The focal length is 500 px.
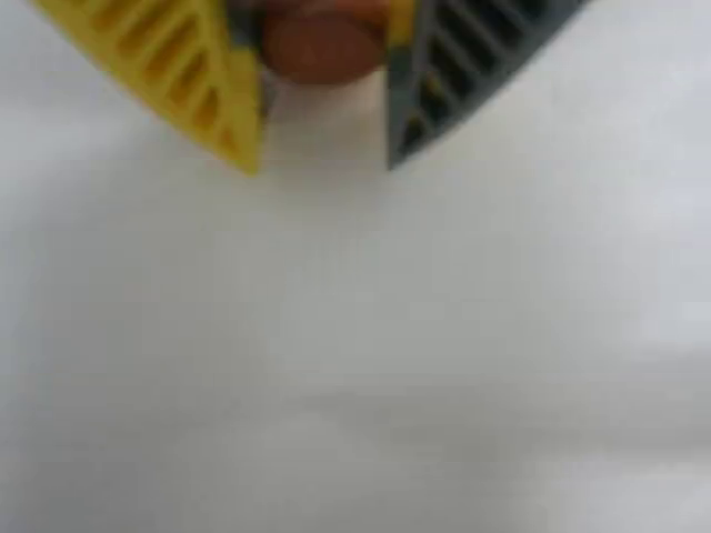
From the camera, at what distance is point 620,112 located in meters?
0.118

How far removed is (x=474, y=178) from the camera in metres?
0.122

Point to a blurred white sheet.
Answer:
(356, 368)

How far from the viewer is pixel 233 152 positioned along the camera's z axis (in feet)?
0.343

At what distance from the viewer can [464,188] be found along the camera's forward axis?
12.2 centimetres

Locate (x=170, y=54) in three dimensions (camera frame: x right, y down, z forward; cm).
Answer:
(-2.9, -3.4, 8.5)

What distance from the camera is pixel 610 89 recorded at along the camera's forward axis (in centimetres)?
11.8

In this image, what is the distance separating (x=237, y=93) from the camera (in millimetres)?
92

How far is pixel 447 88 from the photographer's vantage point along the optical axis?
0.284ft

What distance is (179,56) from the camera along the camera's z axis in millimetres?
84
